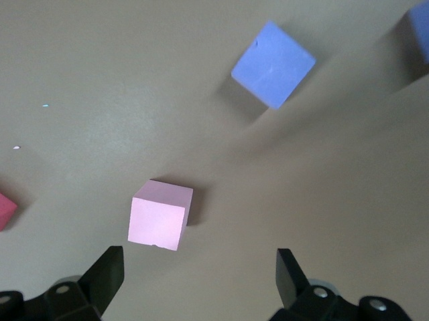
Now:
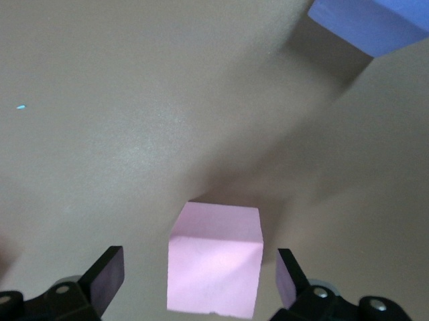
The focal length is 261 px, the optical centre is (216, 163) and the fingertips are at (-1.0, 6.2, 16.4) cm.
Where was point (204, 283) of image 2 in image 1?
[151, 227]
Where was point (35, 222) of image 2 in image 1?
[46, 181]
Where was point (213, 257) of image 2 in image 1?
[157, 213]
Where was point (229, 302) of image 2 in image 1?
[164, 240]
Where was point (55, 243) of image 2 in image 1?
[59, 197]
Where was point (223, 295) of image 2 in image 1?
[161, 235]
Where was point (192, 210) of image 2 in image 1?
[150, 184]
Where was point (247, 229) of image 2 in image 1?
[182, 199]
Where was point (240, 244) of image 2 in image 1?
[174, 207]
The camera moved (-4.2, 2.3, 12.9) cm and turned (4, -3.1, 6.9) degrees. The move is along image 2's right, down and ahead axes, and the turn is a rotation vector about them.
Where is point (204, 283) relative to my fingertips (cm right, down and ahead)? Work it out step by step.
In image 1: (151, 227)
Lens distortion: small
Without the rotation = (151, 227) rotated by (-4, 3.1, -6.9) degrees = (174, 252)
Shift in y = 252 - 283 = -31 px
Pixels from centre = 252 - 163 = 89 px
Depth = (focal length * move down - pixels from centre * move ahead) / shift = (261 * 2.3 - 89 * 12.9) / (-31) = (600.3 - 1148.1) / (-31) = -547.8 / (-31) = 17.7 cm
Right of the camera = (x - centre x) * depth / focal length = (204 - 216) * 17.7 / 261 = -0.8 cm
Down from the camera = (y - centre y) * depth / focal length = (283 - 163) * 17.7 / 261 = 8.1 cm
From the fingertips = (right, down, depth) - fingertips = (-0.8, 8.1, 17.7) - (-1.0, 6.2, 16.4) = (0.2, 1.9, 1.3) cm
Would closing now pinch that exact spot? no
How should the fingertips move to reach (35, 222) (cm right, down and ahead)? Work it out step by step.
In image 1: (46, 181)
Lens distortion: small
Without the rotation = (46, 181) rotated by (-4, 3.1, -6.9) degrees = (68, 218)
Shift in x = 68 - 35 = 33 px
Pixels from centre = 68 - 216 = -148 px
Depth = (focal length * move right - pixels from centre * move ahead) / shift = (261 * (-4.2) - (-148) * 12.9) / 33 = (-1096.2 - (-1909.2)) / 33 = 813 / 33 = 24.6 cm
Right of the camera ~ -17.4 cm
Down from the camera ~ 5.6 cm
From the fingertips = (right, down, depth) - fingertips = (-17.4, 5.6, 24.6) - (-1.0, 6.2, 16.4) = (-16.4, -0.6, 8.2) cm
Would closing now pinch that exact spot? no
